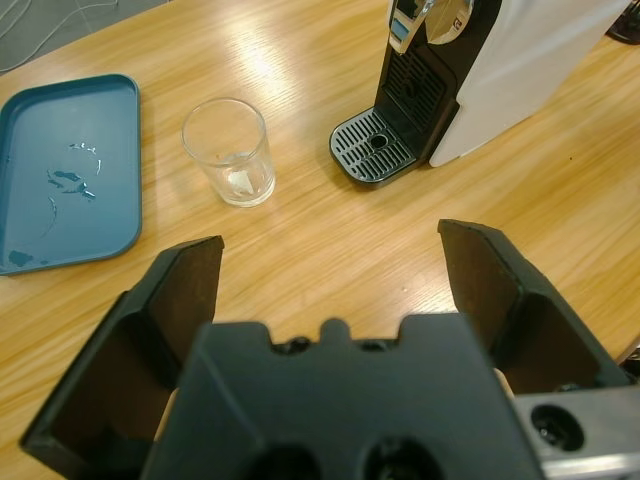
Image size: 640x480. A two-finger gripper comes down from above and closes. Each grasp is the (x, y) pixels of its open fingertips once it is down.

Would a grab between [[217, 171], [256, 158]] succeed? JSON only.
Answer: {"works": false, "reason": "too_narrow"}

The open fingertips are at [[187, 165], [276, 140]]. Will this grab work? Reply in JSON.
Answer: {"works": true}

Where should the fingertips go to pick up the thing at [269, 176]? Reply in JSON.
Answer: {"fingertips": [[183, 161], [274, 131]]}

